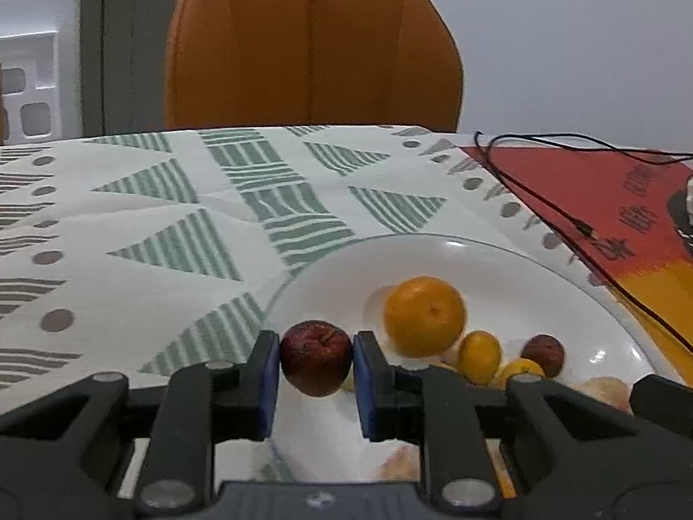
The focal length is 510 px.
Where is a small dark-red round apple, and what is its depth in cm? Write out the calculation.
Pixel: (316, 356)
Endpoints: (316, 320), (316, 397)
Size in pixels = 397 - 320 = 77 px
Physical size: about 2.1 cm
Depth = focal length * physical size / size in pixels = 510 * 2.1 / 77 = 13.9 cm
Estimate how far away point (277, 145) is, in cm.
44.2
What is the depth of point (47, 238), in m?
0.285
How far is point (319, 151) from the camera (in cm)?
44.7
